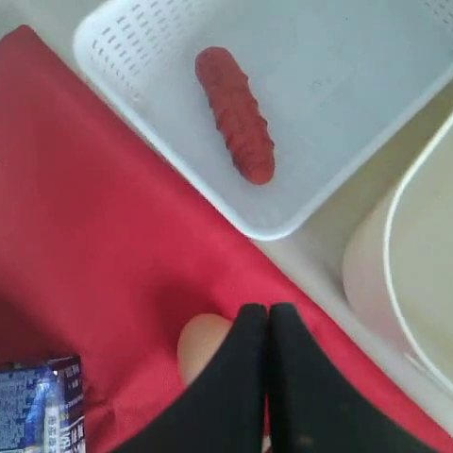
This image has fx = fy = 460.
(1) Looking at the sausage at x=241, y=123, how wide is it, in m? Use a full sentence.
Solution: To grasp the sausage at x=241, y=123, the gripper must open about 0.029 m.
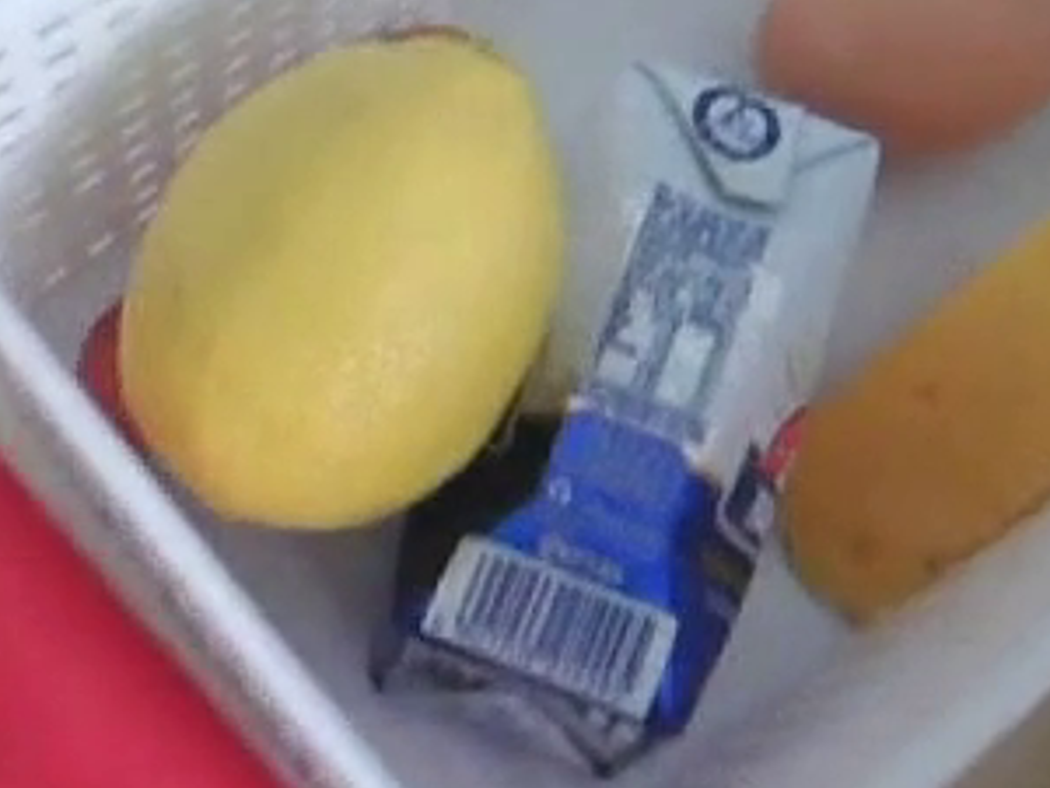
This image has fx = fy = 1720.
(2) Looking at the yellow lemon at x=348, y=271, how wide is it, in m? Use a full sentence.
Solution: To grasp the yellow lemon at x=348, y=271, the gripper must open about 0.054 m.
